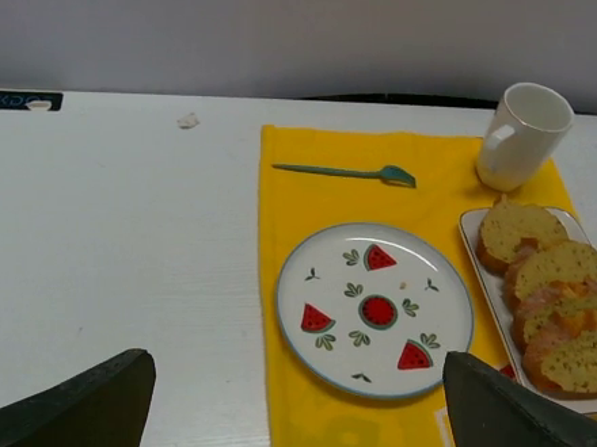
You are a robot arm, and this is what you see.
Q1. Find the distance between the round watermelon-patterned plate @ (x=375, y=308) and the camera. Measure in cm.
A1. 55.0cm.

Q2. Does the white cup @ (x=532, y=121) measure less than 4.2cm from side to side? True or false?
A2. False.

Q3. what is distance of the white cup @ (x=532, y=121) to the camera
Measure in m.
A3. 0.630m.

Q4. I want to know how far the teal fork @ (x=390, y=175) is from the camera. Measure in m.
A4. 0.655m.

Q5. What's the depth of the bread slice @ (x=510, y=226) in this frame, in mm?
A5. 583mm.

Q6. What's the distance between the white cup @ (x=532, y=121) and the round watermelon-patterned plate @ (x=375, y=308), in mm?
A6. 307mm.

